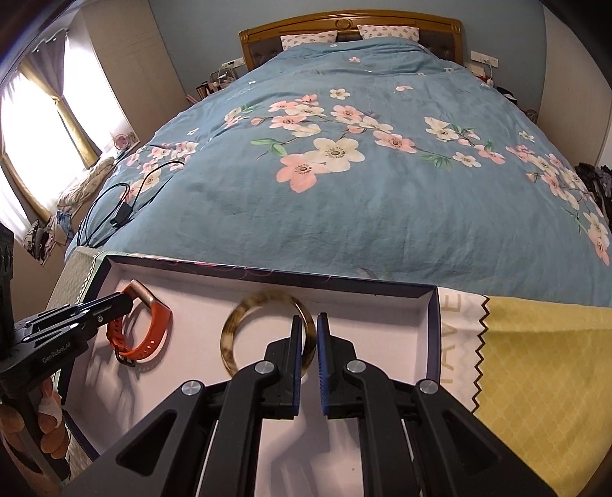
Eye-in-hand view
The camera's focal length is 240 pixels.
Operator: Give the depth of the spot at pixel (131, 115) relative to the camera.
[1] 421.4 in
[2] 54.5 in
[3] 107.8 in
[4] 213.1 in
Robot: 2
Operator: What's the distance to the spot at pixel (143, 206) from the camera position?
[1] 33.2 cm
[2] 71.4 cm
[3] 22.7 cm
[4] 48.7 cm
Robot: 4
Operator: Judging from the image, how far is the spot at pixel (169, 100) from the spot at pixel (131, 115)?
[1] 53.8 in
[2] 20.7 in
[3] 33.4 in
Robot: 2
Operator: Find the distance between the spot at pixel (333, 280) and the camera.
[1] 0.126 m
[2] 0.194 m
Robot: 1
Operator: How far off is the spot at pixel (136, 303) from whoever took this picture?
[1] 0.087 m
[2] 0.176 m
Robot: 2
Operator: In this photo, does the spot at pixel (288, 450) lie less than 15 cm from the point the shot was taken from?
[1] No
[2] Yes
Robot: 2
